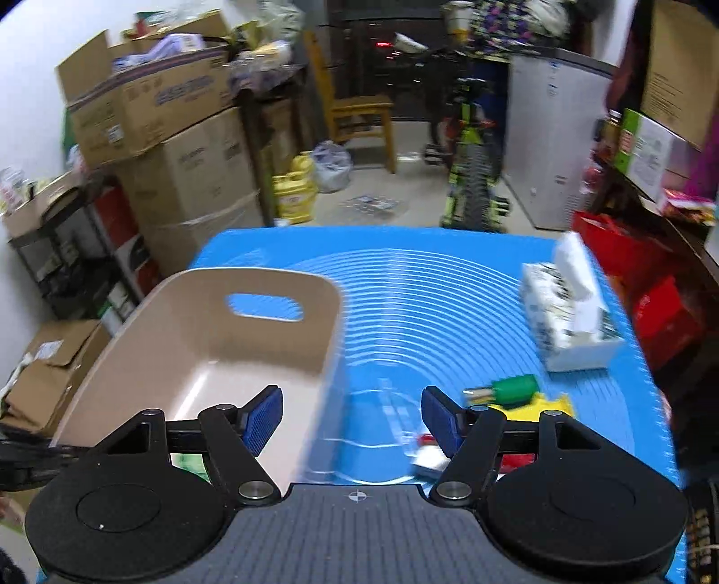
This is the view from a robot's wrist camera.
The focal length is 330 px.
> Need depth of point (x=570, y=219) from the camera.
about 49.3 inches
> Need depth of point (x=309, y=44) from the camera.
about 52.5 inches
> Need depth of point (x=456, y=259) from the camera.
about 18.9 inches
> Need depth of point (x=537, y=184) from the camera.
about 50.3 inches
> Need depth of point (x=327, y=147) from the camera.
about 66.1 inches
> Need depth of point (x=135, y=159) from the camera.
about 28.7 inches
